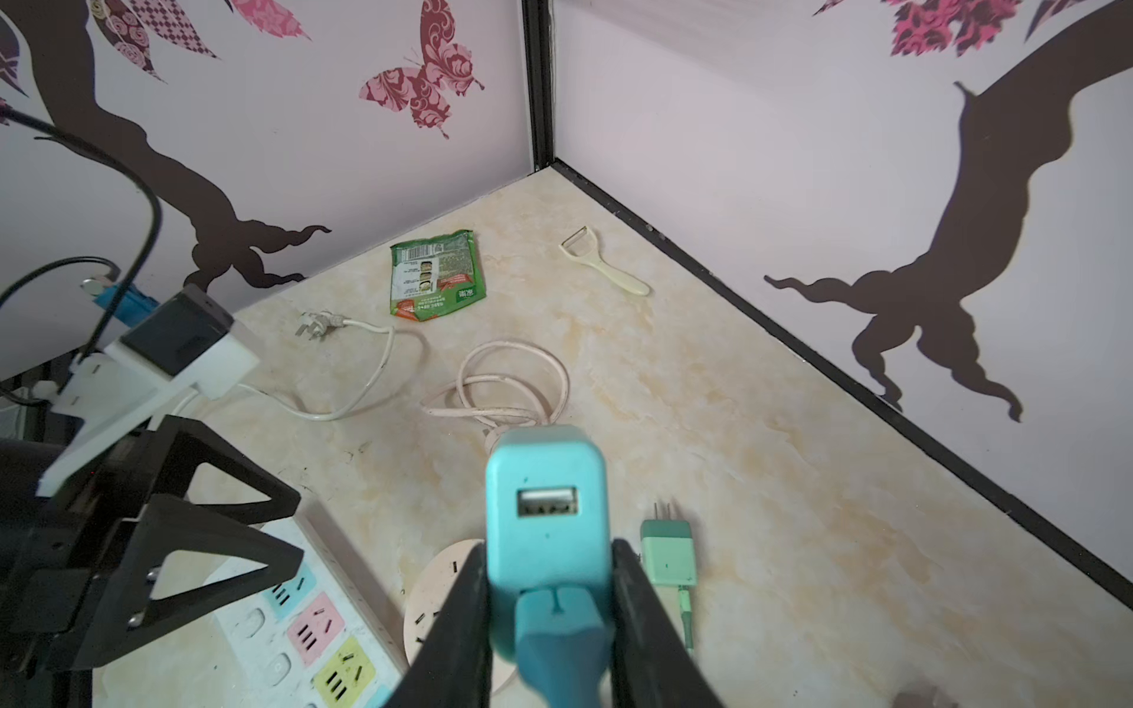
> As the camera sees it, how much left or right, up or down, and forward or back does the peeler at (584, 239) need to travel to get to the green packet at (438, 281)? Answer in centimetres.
left 20.7 cm, then down 6.6 cm, then back 4.7 cm
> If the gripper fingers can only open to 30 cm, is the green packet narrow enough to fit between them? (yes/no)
yes
